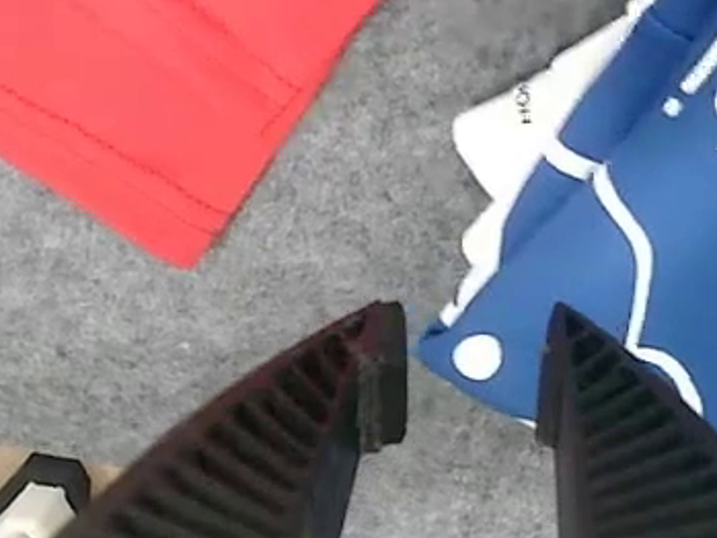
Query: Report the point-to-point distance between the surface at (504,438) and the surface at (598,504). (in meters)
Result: 0.171 m
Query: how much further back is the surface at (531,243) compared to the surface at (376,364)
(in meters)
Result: 0.065 m
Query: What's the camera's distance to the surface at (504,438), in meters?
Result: 0.261 m
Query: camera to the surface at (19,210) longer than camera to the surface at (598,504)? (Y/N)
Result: Y
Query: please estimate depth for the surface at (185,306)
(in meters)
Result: 0.252 m
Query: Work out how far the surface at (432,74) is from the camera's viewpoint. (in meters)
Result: 0.217 m
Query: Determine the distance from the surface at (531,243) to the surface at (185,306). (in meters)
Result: 0.105 m
